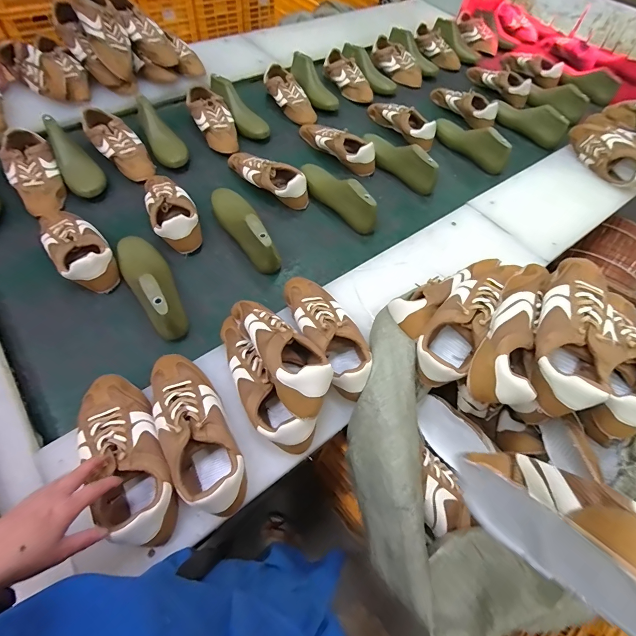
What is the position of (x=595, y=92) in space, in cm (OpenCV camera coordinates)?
(103.4, -84.1, 130.4)

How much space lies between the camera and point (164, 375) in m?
0.546

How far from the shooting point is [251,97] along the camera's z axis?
1.129 meters

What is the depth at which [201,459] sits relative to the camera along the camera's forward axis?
0.525 m

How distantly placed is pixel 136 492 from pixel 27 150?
807 millimetres

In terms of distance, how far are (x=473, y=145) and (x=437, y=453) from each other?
908 millimetres

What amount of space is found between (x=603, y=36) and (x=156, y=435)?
6.253ft

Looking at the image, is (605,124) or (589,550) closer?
(589,550)

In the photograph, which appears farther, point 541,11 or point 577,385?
point 541,11

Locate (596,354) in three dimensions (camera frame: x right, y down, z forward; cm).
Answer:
(38.1, 5.1, 47.9)

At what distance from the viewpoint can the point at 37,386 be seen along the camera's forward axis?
1.990ft

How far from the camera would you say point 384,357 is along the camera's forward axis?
1.874ft

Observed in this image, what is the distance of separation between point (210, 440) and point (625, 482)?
0.572 meters

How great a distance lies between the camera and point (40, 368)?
2.065 feet

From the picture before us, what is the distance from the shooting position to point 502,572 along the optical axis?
1.584 feet

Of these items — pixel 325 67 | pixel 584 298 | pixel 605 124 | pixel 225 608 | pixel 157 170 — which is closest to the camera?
pixel 225 608

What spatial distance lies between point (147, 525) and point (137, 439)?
0.115 metres

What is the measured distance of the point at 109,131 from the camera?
0.880 metres

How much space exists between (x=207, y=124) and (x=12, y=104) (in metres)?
0.457

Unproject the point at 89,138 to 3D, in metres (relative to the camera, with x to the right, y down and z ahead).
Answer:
(-0.580, -0.454, 0.887)

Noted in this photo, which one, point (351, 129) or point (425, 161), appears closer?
point (425, 161)

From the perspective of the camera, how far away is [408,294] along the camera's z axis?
0.680m

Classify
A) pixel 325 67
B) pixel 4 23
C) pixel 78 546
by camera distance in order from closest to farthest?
pixel 78 546
pixel 325 67
pixel 4 23
